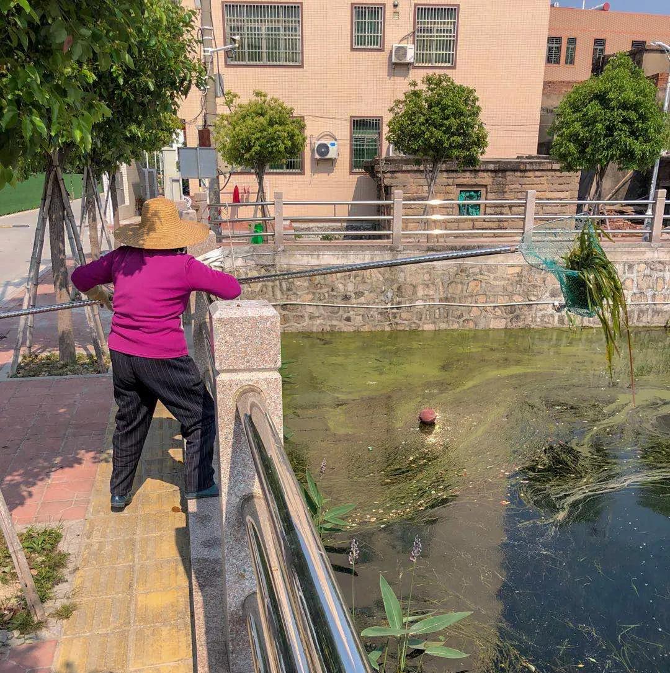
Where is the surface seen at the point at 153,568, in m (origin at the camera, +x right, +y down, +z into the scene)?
(-0.91, 1.17, 3.14)

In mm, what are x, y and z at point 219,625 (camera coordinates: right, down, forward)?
(-441, 1107, 2385)

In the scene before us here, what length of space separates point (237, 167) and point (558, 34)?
1869cm

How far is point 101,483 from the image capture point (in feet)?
13.3

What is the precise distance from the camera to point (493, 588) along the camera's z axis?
443cm

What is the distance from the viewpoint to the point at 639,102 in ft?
47.1

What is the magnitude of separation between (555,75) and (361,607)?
29.6 m

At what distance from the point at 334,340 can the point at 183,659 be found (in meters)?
8.19

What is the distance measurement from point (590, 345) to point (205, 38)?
28.7 feet

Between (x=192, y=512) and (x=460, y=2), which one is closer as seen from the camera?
(x=192, y=512)

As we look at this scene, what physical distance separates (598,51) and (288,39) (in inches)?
701

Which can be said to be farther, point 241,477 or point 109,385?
point 109,385

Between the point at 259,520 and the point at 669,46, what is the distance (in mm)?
23774

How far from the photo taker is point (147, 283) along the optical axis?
117 inches

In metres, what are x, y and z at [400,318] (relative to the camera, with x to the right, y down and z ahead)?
(1.17, -0.32, 11.12)

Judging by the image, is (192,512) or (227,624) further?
(192,512)

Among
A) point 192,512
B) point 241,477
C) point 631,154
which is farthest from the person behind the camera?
point 631,154

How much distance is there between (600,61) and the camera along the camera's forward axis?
85.0ft

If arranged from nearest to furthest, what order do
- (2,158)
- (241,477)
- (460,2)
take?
(241,477)
(2,158)
(460,2)

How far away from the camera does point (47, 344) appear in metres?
7.86

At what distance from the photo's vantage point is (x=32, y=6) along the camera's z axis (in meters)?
2.55

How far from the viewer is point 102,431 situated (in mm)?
4949

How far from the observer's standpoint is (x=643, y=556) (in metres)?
4.91
